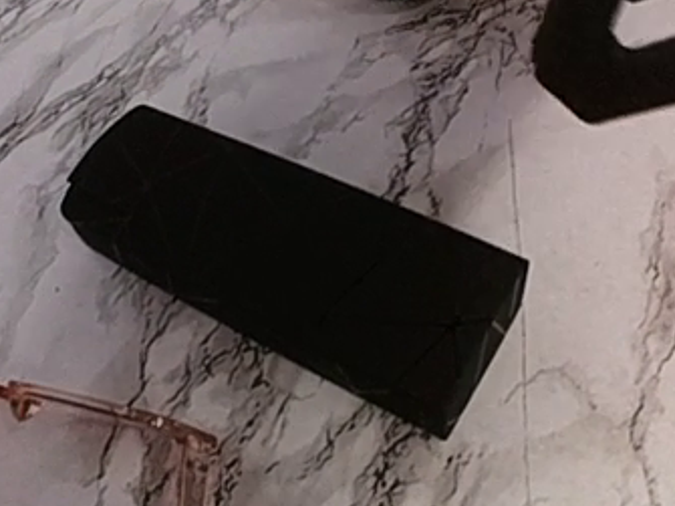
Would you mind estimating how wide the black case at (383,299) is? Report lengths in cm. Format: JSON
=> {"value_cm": 5.8}
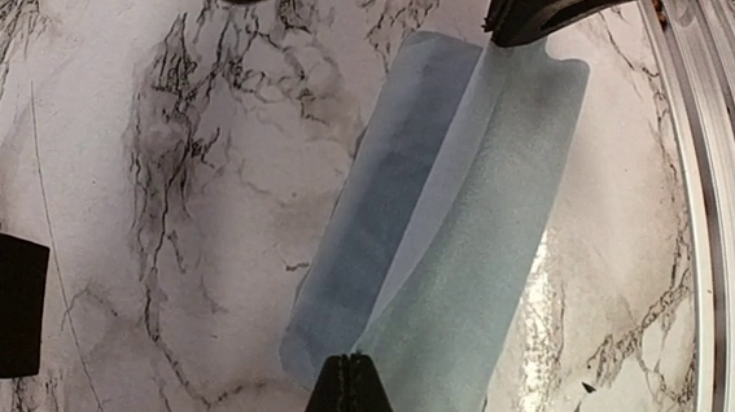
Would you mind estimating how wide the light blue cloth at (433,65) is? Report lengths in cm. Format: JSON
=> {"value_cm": 2.4}
